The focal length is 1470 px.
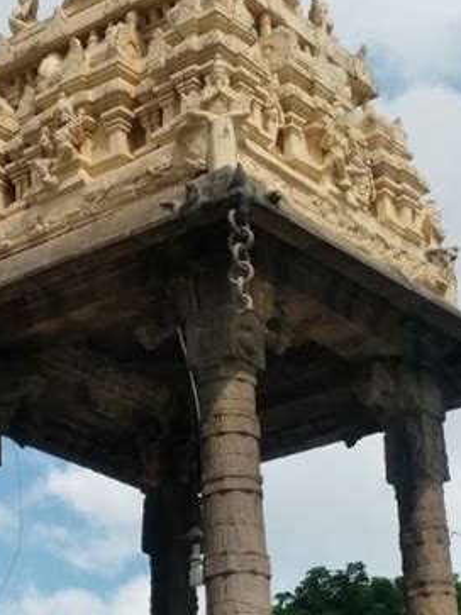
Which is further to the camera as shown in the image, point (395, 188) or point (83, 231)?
point (395, 188)

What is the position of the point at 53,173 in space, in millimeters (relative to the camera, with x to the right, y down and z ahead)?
(-1882, -1424, 15591)

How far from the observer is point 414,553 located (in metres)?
15.3

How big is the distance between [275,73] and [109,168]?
228 cm

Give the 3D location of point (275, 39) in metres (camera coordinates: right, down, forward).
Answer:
(0.50, -2.99, 16.52)

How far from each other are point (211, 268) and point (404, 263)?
10.9ft

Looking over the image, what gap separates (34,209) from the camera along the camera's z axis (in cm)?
1564

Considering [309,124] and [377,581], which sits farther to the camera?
[377,581]

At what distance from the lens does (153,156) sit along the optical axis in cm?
1473

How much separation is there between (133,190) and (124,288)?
98 cm

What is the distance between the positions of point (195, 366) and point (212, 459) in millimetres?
976

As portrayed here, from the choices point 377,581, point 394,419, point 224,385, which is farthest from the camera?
point 377,581

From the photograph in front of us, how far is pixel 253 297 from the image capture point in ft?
45.9

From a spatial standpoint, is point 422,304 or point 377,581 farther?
point 377,581

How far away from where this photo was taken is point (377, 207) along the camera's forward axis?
55.7 feet

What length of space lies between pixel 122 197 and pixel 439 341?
3941 mm

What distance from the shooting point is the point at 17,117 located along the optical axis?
1699cm

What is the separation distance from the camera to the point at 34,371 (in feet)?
52.3

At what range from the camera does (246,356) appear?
13.8m

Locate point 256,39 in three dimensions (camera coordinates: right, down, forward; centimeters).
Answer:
(29, -293, 1617)

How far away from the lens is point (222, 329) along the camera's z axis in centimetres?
1374

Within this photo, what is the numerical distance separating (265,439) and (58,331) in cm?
407

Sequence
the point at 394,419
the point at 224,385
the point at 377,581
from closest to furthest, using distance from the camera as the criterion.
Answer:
1. the point at 224,385
2. the point at 394,419
3. the point at 377,581
